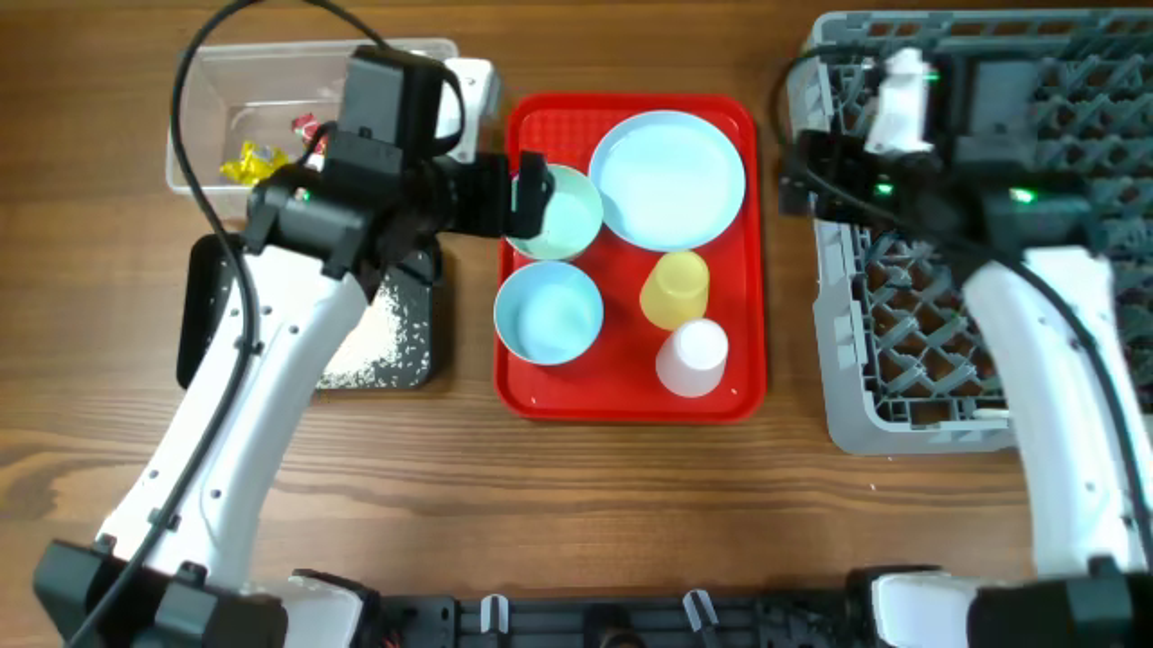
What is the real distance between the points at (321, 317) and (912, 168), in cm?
41.9
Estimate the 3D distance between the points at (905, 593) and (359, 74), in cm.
54.3
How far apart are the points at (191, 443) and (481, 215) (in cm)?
28.5
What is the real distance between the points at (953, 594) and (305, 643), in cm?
45.4
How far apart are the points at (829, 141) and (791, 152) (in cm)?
4.0
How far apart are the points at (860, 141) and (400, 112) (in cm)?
35.0
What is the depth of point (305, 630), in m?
0.583
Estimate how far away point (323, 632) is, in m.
0.623
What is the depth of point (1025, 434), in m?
0.458
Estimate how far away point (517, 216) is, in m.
0.640
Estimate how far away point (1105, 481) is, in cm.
41.1
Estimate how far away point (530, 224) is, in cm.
63.8
